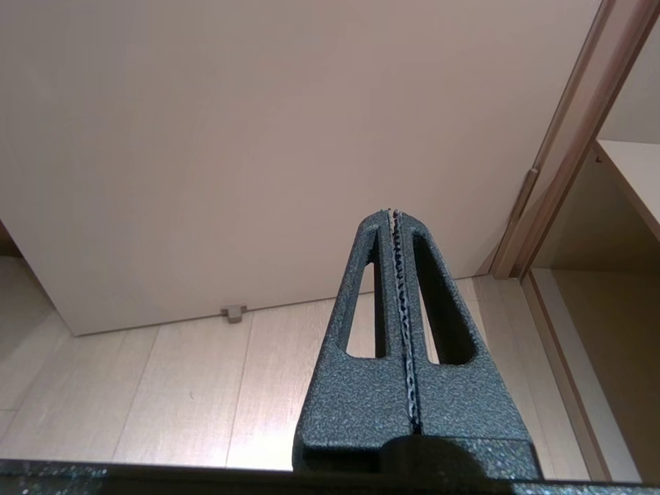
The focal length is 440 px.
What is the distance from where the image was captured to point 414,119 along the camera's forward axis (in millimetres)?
699

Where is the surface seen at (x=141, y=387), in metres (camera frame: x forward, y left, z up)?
(0.810, 0.343, -0.254)

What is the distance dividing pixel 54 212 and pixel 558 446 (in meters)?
0.95

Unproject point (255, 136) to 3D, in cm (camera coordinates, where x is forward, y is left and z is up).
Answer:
(64.2, 10.7, 16.1)

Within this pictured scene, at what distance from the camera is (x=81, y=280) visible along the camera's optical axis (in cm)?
76.2

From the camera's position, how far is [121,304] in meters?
0.83

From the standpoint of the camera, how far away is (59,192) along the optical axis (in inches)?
24.76

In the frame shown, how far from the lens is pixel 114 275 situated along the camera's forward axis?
0.77m

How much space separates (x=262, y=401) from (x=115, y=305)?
326 millimetres

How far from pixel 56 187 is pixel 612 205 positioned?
0.96 metres

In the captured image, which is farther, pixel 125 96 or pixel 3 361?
pixel 3 361

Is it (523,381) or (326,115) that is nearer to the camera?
(326,115)

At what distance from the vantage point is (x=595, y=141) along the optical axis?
74.8 cm

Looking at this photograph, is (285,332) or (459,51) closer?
(459,51)

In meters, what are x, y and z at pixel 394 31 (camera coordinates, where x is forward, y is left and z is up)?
(0.593, -0.089, 0.295)

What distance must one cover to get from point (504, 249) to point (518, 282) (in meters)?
0.11

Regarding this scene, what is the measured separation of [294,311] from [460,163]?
44.0 cm

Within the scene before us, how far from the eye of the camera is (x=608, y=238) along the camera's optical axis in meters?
0.90

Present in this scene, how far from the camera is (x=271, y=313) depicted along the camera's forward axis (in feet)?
2.98

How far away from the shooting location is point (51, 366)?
842 millimetres

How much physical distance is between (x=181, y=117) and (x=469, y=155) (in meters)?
0.49

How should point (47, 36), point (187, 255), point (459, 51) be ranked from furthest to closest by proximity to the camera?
point (187, 255) → point (459, 51) → point (47, 36)

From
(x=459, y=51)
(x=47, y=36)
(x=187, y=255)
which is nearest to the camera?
(x=47, y=36)
